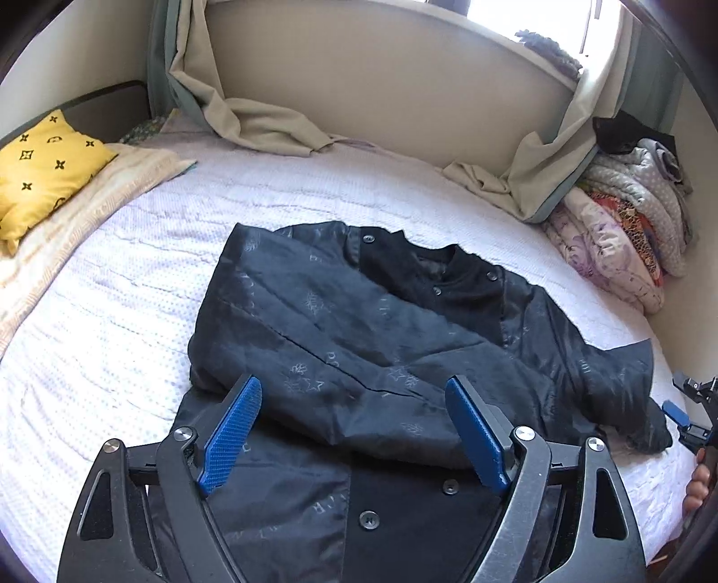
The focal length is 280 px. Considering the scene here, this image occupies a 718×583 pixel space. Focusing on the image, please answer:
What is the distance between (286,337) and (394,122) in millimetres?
783

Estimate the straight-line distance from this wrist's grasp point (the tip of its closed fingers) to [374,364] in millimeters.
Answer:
108

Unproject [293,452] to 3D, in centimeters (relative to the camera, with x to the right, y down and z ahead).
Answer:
(-4.1, 10.6, 17.5)

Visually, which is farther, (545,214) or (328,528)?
(545,214)

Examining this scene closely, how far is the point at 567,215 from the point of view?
59.3 cm

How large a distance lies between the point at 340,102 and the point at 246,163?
1.248 ft

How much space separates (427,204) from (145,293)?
552 mm

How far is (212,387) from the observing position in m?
0.186

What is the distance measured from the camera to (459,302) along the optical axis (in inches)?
13.61

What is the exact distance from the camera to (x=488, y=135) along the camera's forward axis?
2.222 ft

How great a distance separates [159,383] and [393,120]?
33.92 inches

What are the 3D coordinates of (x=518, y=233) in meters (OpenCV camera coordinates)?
(0.431, -0.183, 0.596)

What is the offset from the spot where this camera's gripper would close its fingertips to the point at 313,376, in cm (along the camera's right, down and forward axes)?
(-2.8, 2.0, 7.2)

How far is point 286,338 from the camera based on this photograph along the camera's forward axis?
21.4cm

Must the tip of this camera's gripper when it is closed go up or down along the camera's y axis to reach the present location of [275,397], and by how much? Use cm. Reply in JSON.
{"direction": "down", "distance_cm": 3.0}

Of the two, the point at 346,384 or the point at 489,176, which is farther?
the point at 489,176

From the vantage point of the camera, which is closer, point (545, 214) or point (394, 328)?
point (394, 328)

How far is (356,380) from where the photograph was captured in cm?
21.7

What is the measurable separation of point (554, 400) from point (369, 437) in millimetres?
232

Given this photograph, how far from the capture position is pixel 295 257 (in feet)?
0.857

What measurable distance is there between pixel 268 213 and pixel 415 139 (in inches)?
23.41

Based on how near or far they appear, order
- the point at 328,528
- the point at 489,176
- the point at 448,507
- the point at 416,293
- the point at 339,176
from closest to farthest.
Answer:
1. the point at 328,528
2. the point at 448,507
3. the point at 416,293
4. the point at 339,176
5. the point at 489,176

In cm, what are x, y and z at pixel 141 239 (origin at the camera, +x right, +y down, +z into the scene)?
(-31.9, -9.9, 32.4)

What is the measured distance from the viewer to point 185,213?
0.381 meters

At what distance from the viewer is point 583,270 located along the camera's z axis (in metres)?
0.541

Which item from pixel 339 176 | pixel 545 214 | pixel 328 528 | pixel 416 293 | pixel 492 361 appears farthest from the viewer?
pixel 545 214

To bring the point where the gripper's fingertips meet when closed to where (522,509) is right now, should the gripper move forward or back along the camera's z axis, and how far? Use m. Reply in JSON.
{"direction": "back", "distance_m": 0.089}
